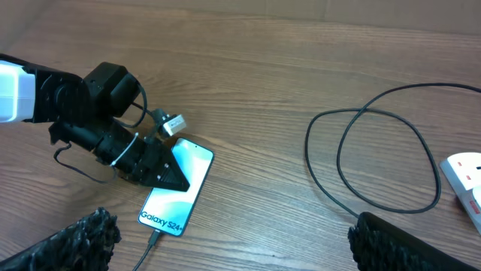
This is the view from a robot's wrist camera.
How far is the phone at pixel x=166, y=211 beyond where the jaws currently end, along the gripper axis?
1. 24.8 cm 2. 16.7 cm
1
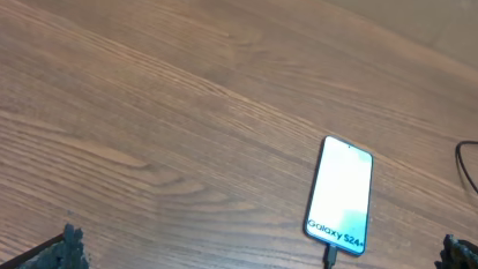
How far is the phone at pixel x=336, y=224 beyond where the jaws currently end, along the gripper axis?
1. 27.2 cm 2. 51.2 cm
1
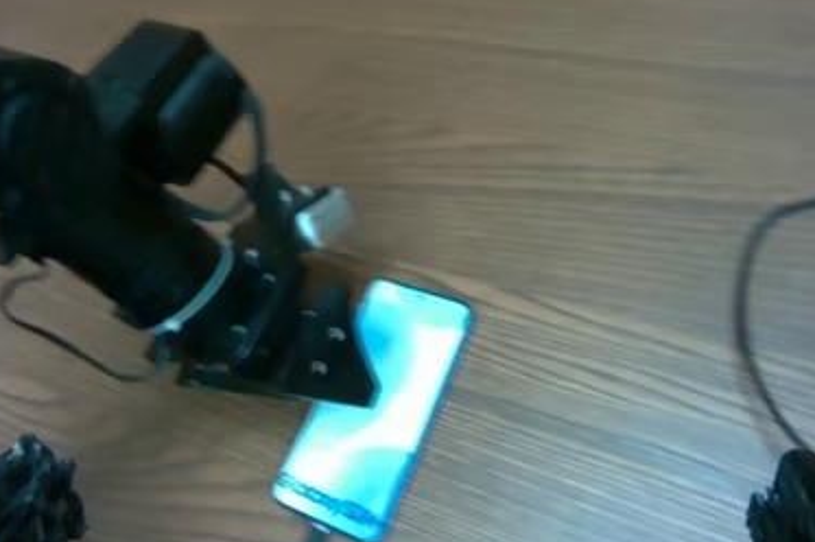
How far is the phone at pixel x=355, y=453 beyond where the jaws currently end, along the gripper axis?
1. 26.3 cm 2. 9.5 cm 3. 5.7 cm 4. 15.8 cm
1
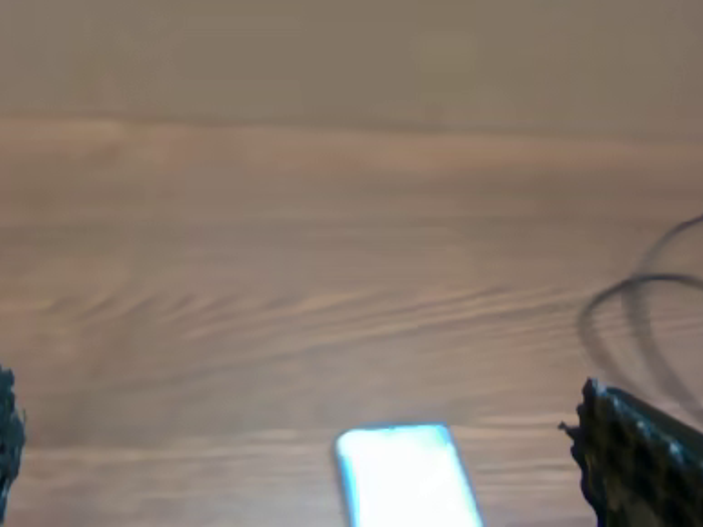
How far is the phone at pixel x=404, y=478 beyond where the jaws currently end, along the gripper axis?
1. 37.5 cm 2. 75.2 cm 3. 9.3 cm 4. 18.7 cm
4
